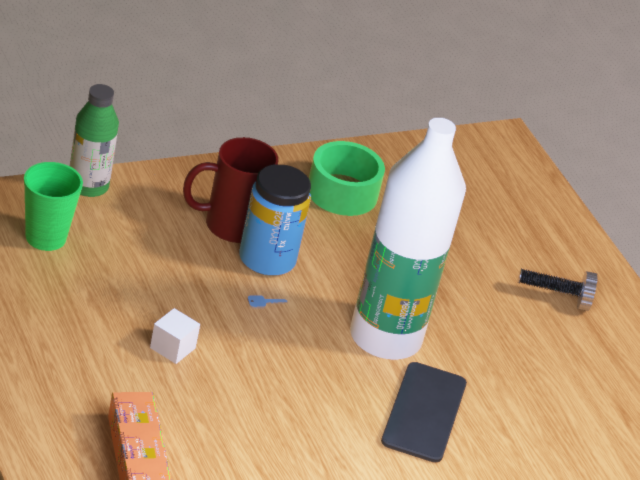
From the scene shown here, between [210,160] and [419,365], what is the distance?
16.98 inches

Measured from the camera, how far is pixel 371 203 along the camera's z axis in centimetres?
276.3

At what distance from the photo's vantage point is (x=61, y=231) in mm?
2584

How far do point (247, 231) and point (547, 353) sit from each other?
388mm

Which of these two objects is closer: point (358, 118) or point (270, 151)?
point (270, 151)

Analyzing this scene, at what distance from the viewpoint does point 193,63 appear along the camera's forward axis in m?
4.245

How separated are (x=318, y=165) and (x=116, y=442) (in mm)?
546

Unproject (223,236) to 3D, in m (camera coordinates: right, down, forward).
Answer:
(-0.118, -0.004, 2.672)

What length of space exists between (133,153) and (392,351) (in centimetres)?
152.8

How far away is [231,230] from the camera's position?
8.736 feet

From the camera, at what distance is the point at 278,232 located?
8.490 ft

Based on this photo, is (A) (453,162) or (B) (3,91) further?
(B) (3,91)

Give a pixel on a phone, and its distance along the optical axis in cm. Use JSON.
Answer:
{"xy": [424, 412], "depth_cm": 248.9}

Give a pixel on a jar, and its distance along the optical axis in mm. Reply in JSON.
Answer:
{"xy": [275, 220], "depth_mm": 2577}

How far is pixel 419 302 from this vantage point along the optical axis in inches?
98.87

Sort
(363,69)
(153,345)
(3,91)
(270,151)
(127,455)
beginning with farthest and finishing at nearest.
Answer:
(363,69) → (3,91) → (270,151) → (153,345) → (127,455)

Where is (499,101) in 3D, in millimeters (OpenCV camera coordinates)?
(356, -275, 4334)

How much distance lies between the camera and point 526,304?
2.684 metres

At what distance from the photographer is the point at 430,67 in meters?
4.382
